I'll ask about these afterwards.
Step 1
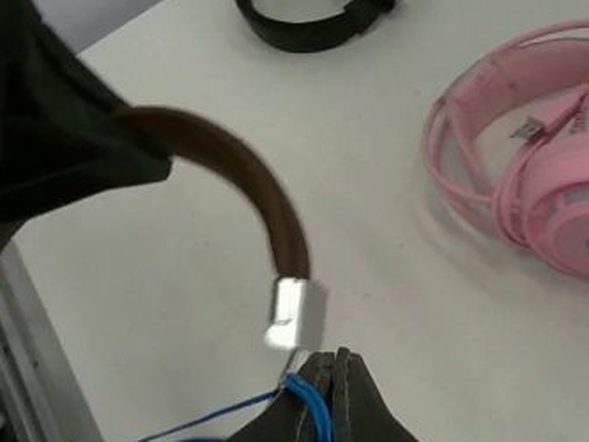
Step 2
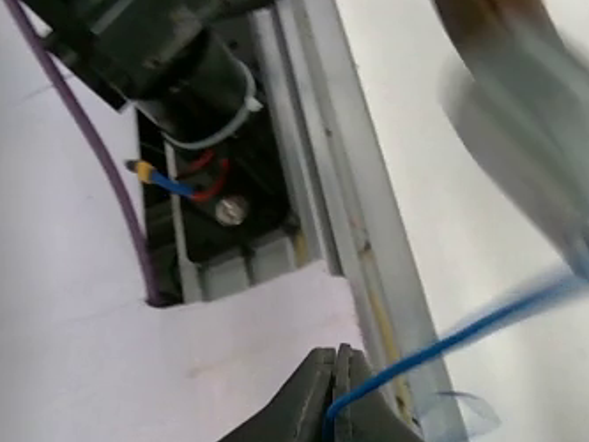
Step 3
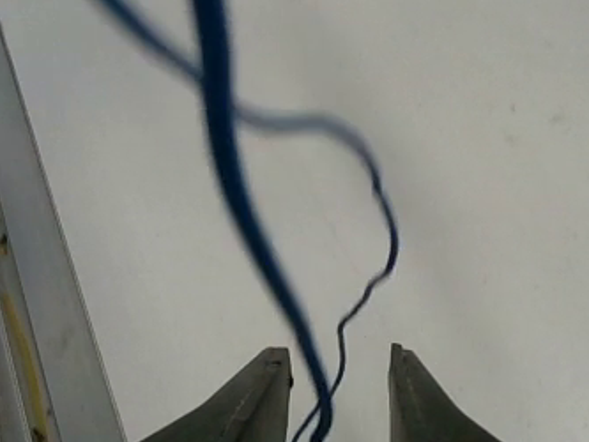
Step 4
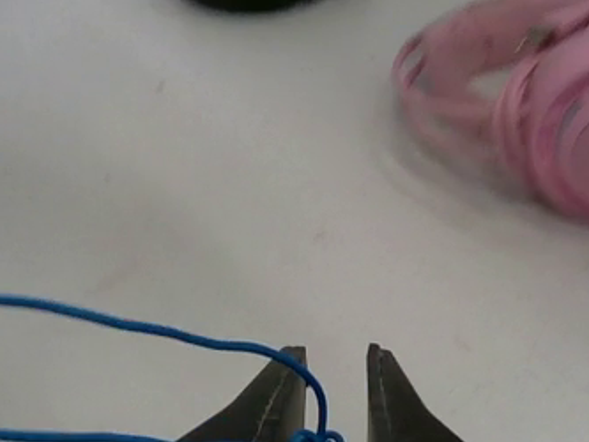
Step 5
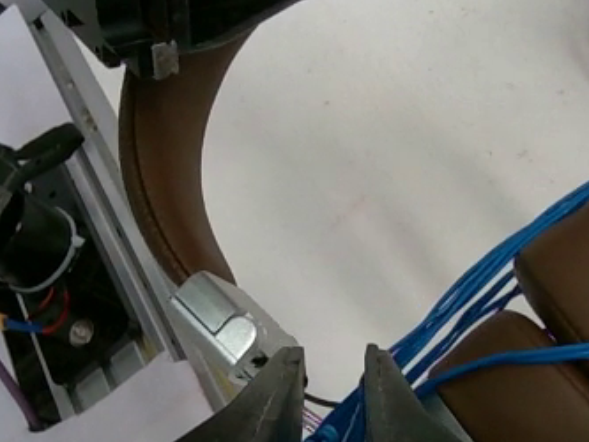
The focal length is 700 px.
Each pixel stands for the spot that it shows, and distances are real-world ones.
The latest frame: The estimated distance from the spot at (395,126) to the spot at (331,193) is 5.9 cm.
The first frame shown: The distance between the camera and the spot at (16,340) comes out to 56.5 cm.
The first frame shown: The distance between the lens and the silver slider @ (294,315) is 24.8 cm.
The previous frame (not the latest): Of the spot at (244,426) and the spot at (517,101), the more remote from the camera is the spot at (517,101).
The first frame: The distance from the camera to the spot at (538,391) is 39.5 cm.
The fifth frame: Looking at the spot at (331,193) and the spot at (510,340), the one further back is the spot at (331,193).
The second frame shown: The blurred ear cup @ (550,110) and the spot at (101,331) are 38.3 cm apart.
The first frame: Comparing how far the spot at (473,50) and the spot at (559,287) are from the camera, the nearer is the spot at (559,287).
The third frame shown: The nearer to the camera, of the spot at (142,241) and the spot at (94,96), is the spot at (142,241).
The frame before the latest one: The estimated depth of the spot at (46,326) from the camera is 35.2 cm.
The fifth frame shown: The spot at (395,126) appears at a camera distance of 44.7 cm.
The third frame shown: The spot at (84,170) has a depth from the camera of 29.2 cm.
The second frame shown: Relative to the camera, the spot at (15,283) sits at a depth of 47.6 cm.
